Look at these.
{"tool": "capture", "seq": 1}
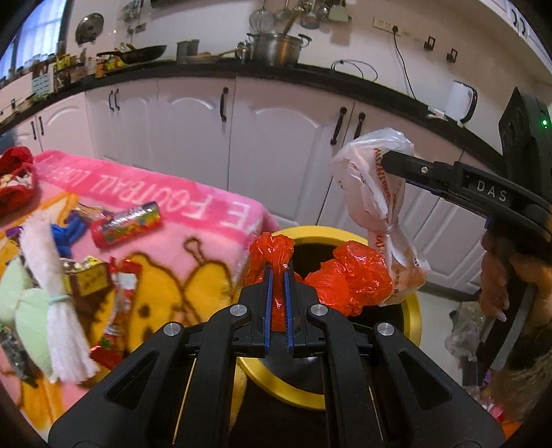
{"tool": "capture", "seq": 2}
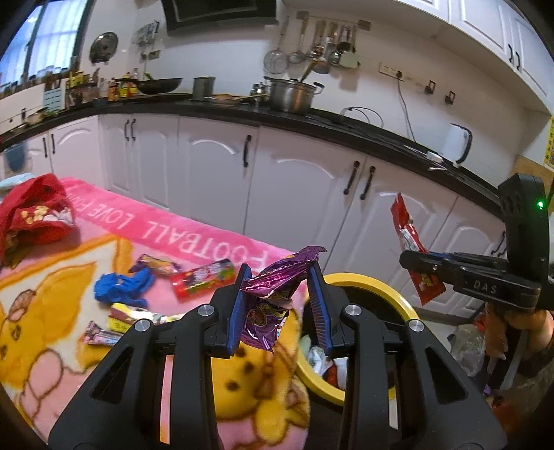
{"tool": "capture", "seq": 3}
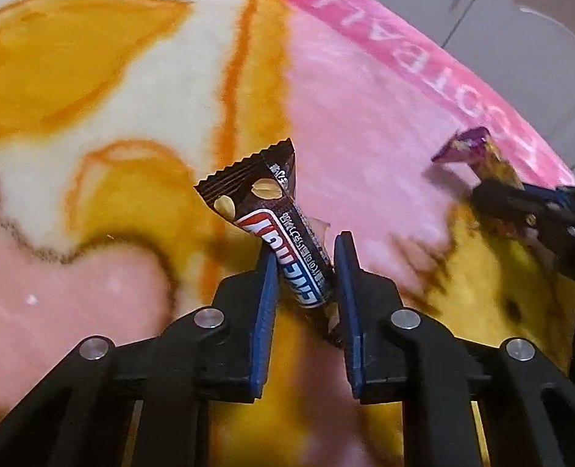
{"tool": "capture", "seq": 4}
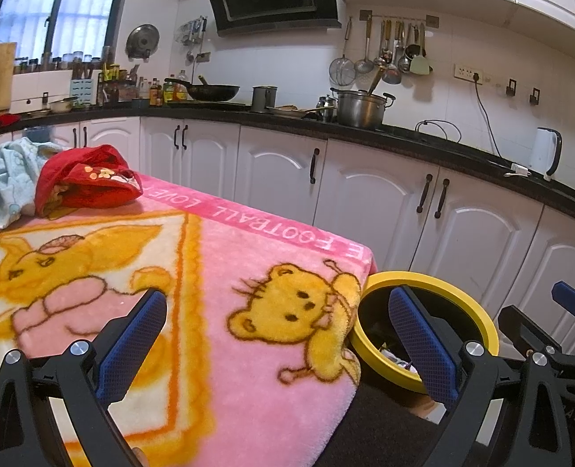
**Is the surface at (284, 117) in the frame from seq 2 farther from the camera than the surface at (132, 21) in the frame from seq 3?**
yes

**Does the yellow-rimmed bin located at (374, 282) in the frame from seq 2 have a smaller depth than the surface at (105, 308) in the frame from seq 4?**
no

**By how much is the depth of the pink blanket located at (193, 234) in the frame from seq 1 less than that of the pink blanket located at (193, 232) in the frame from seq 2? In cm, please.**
13.9 centimeters

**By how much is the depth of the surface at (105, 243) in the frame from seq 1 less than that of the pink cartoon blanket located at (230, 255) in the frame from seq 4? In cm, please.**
20.1 centimeters

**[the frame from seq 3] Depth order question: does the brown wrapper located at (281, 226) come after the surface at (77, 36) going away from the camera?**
no

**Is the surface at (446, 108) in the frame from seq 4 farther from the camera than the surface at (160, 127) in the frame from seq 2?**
yes

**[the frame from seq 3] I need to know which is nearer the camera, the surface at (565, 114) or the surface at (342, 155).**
the surface at (342, 155)

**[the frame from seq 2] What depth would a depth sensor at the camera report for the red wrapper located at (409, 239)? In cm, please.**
~18.0 centimeters

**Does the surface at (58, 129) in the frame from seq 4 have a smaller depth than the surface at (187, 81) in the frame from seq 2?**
yes

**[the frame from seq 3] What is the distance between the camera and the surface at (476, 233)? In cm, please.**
~18.6 centimeters

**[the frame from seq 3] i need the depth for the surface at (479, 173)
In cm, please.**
~18.2 centimeters

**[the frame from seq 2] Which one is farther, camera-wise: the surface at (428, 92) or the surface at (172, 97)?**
the surface at (172, 97)

